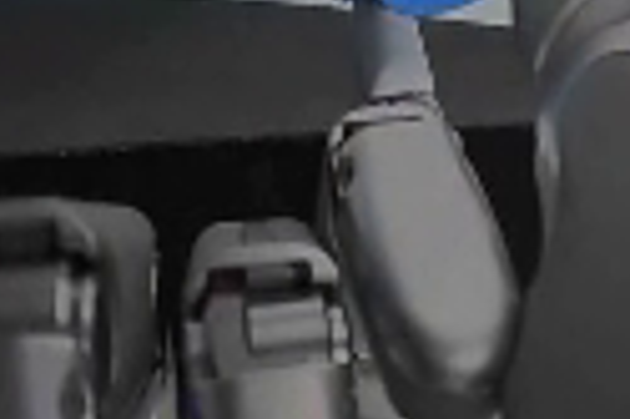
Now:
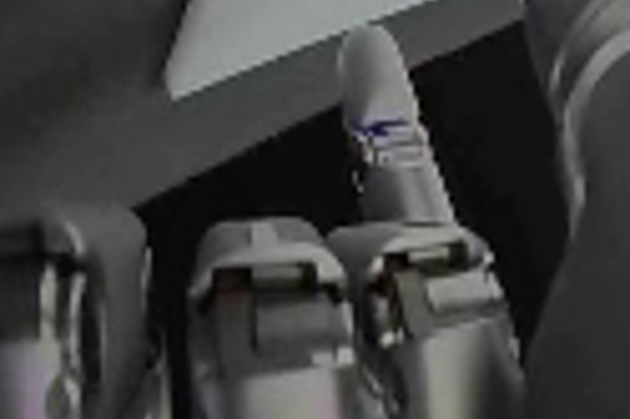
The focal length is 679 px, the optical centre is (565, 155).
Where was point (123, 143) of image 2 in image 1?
out of view
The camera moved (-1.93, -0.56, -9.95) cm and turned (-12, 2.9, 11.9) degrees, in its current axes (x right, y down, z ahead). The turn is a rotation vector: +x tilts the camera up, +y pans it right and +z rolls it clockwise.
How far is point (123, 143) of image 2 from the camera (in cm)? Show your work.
Same point in image 1: out of view, so can't triangulate
Depth by eye ≈ 19.0 cm
